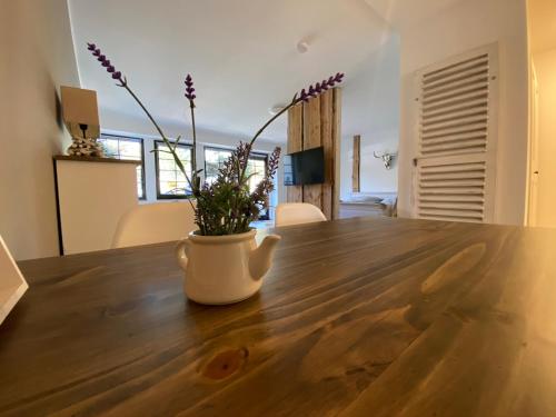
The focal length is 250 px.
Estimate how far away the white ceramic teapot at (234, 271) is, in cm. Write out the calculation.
Edge pixels: (176, 254), (274, 254)
Physical size ~ 14.2 cm
Size in the image = 274 - 176 = 98 px
Distance = focal length * physical size / size in the image = 250 * 14.2 / 98 = 36.2 cm
